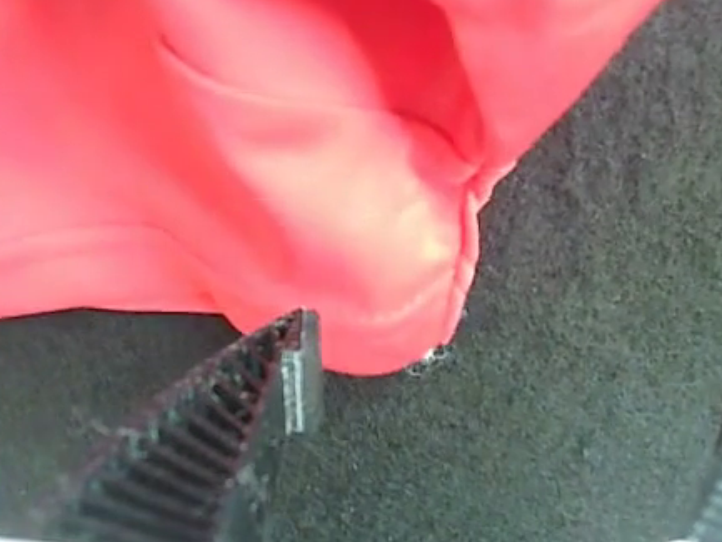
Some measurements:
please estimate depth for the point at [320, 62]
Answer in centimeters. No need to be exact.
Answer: 15
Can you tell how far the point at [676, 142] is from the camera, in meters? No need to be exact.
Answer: 0.15
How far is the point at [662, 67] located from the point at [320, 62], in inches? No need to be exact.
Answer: 3
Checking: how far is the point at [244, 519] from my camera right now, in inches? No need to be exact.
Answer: 4
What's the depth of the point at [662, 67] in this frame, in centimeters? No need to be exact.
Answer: 15
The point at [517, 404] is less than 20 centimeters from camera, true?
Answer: yes
